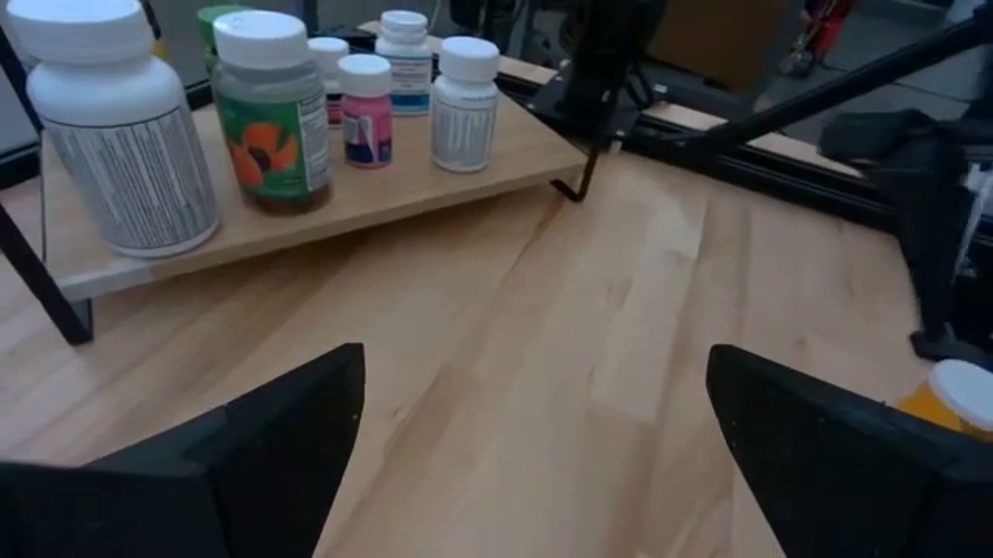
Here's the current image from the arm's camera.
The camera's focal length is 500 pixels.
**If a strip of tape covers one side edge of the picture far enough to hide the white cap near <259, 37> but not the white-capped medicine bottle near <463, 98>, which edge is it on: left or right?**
left

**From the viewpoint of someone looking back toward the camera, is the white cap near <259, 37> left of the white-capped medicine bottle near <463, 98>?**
no

